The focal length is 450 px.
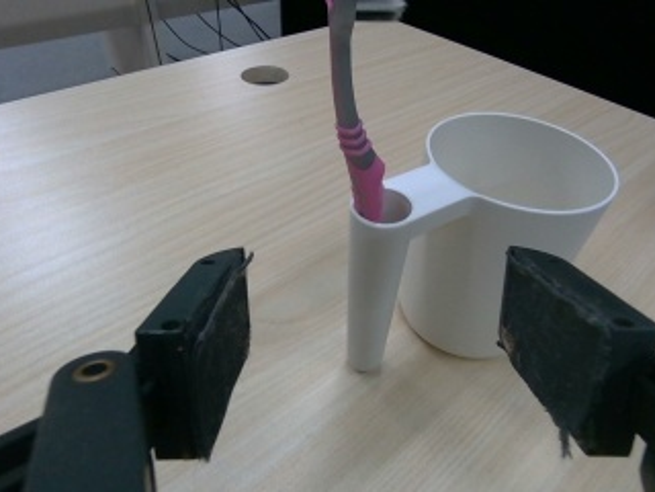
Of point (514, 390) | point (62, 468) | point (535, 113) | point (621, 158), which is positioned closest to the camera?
point (62, 468)

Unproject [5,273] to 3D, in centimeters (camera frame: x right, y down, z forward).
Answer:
(-18.1, 1.5, 25.3)

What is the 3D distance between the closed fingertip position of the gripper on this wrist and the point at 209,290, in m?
0.046

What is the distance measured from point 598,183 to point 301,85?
335 millimetres

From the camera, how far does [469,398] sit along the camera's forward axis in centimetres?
20.4

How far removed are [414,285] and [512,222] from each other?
0.221ft

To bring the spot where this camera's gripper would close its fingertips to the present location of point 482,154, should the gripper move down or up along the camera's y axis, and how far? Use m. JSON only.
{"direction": "up", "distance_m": 0.052}

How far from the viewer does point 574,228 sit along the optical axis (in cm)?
15.5

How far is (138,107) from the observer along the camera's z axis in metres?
0.404

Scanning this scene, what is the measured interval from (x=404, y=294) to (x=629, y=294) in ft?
0.461

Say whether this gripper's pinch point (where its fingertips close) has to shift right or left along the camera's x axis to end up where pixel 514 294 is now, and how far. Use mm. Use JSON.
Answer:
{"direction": "right", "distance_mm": 27}

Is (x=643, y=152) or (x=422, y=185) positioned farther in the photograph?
(x=643, y=152)

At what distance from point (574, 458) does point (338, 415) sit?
0.336ft

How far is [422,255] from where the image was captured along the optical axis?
19.4cm

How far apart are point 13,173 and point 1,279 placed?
112mm

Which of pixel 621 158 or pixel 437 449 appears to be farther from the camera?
pixel 621 158

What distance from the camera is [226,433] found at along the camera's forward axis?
190 millimetres

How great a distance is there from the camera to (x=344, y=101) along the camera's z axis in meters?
0.120

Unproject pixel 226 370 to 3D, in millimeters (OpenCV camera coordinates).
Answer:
(-20, 24, 87)

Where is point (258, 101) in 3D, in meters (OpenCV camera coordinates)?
(-0.064, -0.136, 0.422)

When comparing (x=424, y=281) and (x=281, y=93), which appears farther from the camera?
(x=281, y=93)

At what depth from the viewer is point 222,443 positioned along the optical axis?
187mm

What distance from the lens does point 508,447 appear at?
0.617 ft

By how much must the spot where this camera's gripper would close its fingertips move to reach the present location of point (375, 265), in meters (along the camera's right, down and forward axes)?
(0.003, -0.001, 0.041)

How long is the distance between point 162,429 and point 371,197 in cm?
9.0

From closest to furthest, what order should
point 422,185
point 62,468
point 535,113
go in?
point 62,468
point 422,185
point 535,113

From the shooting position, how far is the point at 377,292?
16.5 cm
